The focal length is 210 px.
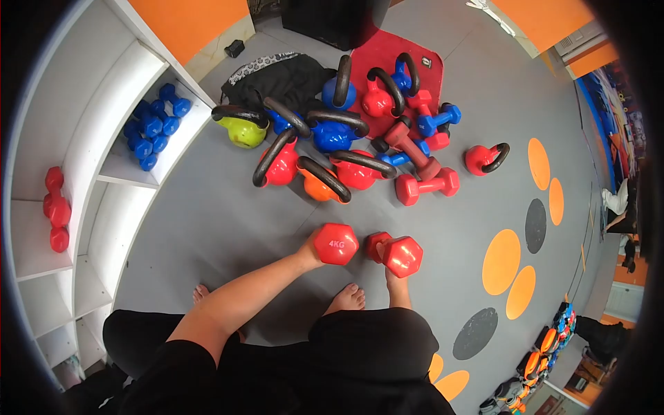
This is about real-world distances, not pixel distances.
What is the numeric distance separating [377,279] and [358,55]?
2.634 ft

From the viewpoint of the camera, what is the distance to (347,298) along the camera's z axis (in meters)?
0.605

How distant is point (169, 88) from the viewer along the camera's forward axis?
1.806 ft

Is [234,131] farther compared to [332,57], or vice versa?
[332,57]

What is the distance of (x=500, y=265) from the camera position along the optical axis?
0.658 m

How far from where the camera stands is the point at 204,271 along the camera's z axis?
589 mm

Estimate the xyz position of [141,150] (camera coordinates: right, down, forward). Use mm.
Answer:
(-612, -191, 469)

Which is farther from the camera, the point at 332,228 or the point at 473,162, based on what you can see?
the point at 473,162

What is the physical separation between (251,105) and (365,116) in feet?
1.174

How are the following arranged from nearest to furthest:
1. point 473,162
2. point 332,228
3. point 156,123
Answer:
1. point 332,228
2. point 156,123
3. point 473,162

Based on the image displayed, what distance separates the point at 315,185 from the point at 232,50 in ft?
2.071

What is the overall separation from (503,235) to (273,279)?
0.838 meters

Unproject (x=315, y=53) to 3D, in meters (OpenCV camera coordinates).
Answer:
(-0.053, -0.575, 0.633)

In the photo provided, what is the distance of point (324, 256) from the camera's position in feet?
1.401

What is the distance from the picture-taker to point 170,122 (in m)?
0.535

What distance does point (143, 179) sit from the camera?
53.1 centimetres

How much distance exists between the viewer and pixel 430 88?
2.208 ft

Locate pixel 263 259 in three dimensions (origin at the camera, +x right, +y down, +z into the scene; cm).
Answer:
(-19.9, 15.4, 61.1)

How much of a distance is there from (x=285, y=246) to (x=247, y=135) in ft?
1.117

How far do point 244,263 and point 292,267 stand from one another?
277 millimetres

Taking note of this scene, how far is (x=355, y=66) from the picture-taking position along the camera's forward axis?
25.22 inches

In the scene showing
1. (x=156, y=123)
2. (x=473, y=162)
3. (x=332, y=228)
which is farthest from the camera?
(x=473, y=162)

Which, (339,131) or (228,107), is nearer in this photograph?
(228,107)
